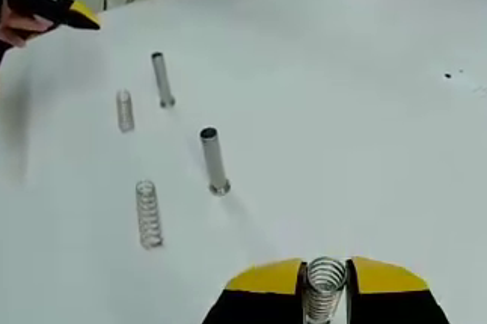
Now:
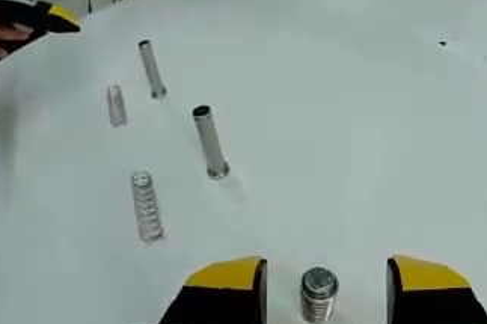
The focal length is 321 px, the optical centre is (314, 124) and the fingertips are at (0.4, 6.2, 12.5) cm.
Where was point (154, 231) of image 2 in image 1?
[155, 239]
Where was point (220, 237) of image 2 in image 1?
[217, 249]
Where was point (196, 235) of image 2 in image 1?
[195, 246]
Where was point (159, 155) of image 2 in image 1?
[163, 166]
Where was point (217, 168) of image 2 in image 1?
[219, 184]
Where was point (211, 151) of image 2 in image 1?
[215, 169]
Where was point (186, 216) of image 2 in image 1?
[186, 227]
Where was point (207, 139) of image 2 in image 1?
[211, 158]
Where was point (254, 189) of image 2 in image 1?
[253, 207]
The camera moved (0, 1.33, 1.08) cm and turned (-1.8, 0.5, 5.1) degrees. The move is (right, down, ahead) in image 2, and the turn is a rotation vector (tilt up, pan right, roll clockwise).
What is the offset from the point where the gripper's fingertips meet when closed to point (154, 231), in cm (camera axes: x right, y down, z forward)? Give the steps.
In image 1: (155, 239)
Lens distortion: too large to triangulate
Depth by eye ≈ 18.2 cm
Right of the camera ≈ -10.4 cm
Down from the camera ≈ 7.0 cm
From the fingertips = (right, down, depth) − fingertips = (-10.4, 7.0, 18.2) − (0.4, 6.2, 12.5) = (-10.8, 0.8, 5.7) cm
If I closed now, would that point be between the fingertips? no
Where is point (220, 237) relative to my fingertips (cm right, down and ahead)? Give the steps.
In image 1: (217, 249)
Lens distortion: too large to triangulate
Depth by eye ≈ 18.4 cm
Right of the camera ≈ -5.8 cm
Down from the camera ≈ 7.0 cm
From the fingertips = (right, down, depth) − fingertips = (-5.8, 7.0, 18.4) − (0.4, 6.2, 12.5) = (-6.2, 0.8, 5.9) cm
If I closed now, would that point be between the fingertips? no
